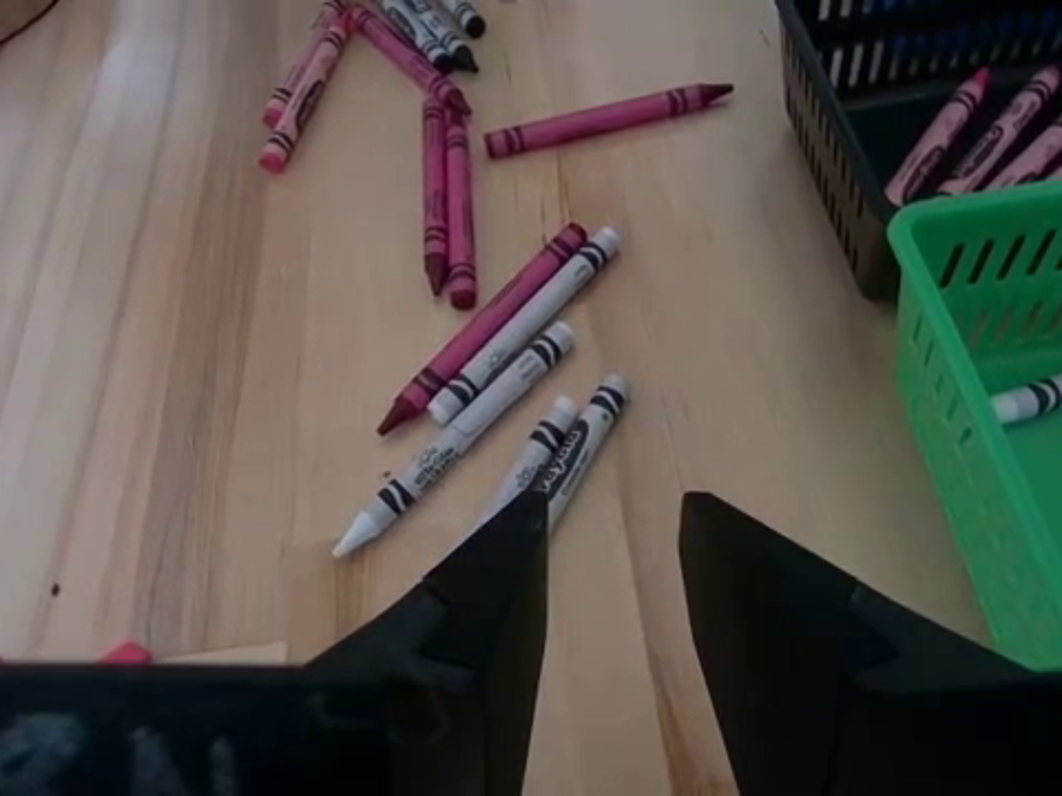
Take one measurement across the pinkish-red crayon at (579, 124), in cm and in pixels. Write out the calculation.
Real span ≈ 9.1 cm
Endpoints: (485, 147), (731, 89)
Span in pixels = sqrt((731 - 485)^2 + (147 - 89)^2) = 253 px
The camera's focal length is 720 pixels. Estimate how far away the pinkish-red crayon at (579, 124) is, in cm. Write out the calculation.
Depth = focal length * real span / span in pixels = 720 * 9.1 / 253 = 25.9 cm
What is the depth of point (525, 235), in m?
0.243
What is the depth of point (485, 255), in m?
0.241
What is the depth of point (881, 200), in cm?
16.6
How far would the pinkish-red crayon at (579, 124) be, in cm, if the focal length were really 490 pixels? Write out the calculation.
Depth = focal length * real span / span in pixels = 490 * 9.1 / 253 = 17.6 cm
